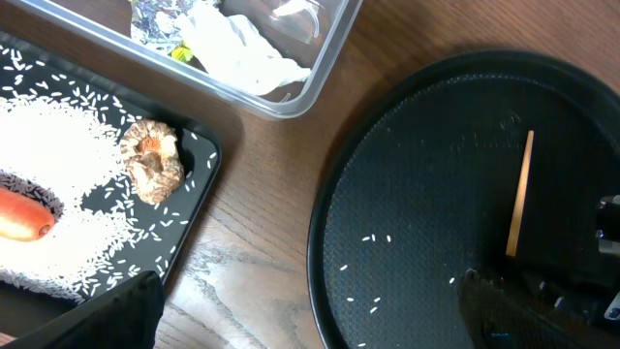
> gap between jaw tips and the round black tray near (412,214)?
20.9 centimeters
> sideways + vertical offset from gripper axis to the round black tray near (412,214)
9.0 centimeters right, 8.5 centimeters down
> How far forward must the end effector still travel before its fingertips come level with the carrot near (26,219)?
11.9 centimeters
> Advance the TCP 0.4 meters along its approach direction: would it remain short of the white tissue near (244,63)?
no
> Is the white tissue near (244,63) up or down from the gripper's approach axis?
up
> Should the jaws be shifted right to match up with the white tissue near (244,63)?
no
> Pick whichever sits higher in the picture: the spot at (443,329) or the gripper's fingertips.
the gripper's fingertips
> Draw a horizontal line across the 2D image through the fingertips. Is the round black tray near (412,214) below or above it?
above
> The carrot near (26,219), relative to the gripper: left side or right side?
left
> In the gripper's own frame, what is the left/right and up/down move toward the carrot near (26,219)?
20.9 centimeters left, 5.7 centimeters down
